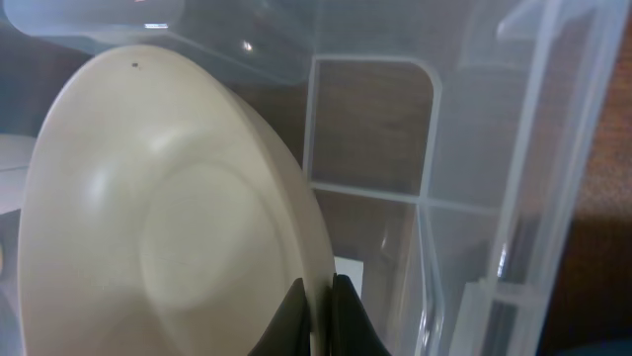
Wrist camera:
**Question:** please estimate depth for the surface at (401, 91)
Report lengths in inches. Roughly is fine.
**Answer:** 7 inches

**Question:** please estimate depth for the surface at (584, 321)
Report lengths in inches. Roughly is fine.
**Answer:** 6 inches

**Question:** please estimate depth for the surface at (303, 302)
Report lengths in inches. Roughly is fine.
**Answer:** 3 inches

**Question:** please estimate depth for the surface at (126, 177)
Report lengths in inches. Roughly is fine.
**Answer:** 7 inches

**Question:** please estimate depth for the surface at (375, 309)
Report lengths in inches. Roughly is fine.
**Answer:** 8 inches

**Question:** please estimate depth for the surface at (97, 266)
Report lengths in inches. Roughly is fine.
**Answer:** 7 inches

